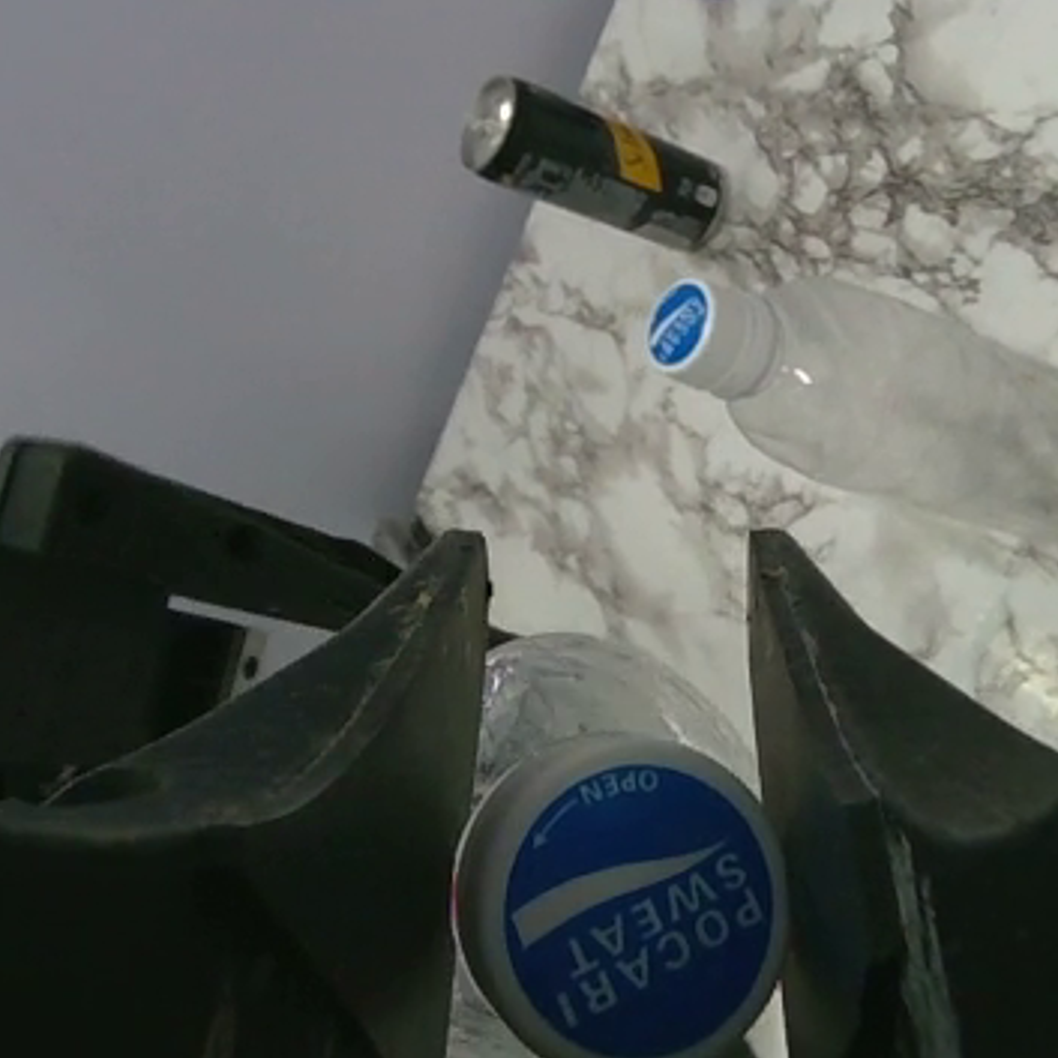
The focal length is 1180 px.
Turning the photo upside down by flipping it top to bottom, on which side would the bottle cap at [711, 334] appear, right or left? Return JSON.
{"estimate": "right"}

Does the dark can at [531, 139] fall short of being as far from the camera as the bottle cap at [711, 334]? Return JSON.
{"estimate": "no"}

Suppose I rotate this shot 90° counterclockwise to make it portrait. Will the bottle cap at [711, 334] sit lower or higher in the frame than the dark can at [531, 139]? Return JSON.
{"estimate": "higher"}

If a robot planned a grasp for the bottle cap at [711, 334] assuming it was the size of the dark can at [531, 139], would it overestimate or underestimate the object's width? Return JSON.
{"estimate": "overestimate"}

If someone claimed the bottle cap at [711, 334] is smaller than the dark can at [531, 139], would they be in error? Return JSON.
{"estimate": "no"}

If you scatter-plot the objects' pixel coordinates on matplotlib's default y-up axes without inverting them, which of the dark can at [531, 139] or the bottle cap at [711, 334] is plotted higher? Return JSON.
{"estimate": "the bottle cap"}

